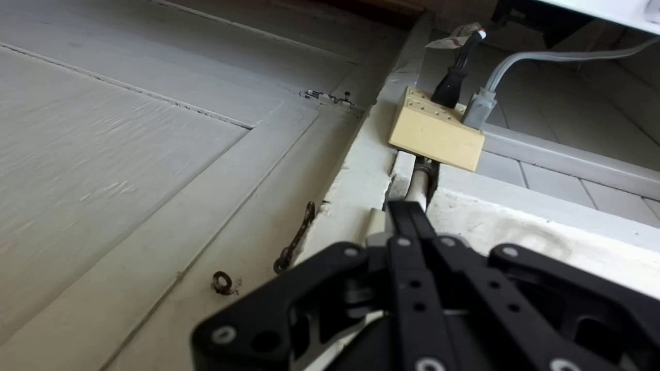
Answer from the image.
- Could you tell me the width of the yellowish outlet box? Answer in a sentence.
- It measures about 3.5 in.
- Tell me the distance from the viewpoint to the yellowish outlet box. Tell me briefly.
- Estimated at 14.2 in.
